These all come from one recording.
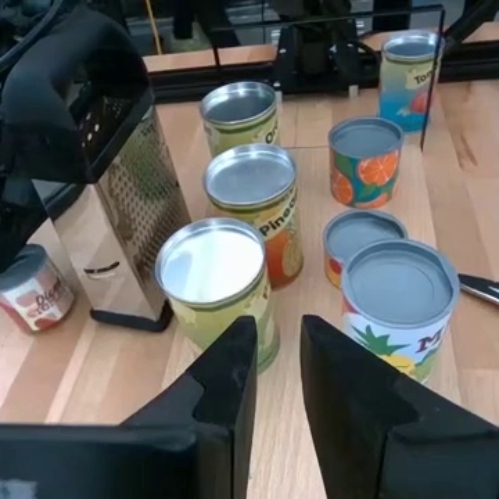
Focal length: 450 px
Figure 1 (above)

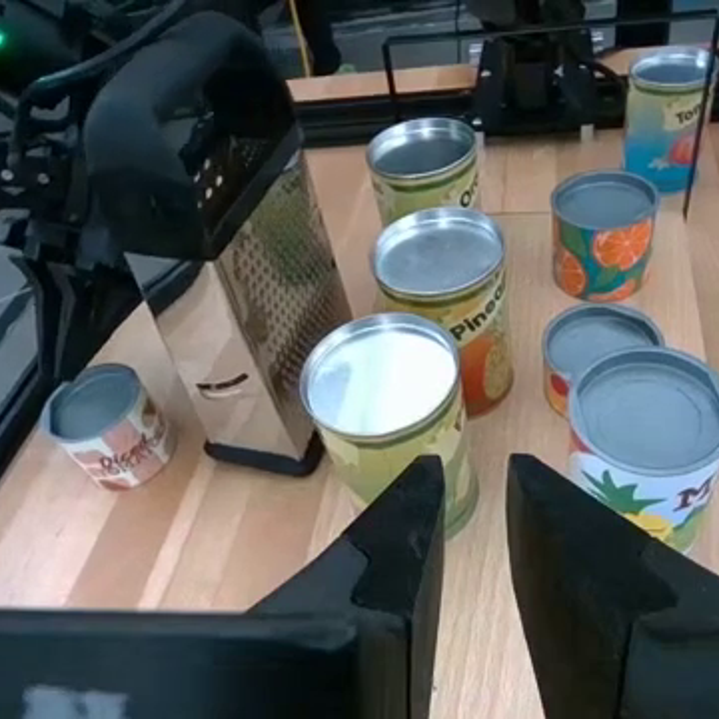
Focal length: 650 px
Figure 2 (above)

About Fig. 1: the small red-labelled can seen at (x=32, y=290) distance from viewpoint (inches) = 15.8
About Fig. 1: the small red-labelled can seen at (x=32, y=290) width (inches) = 2.2
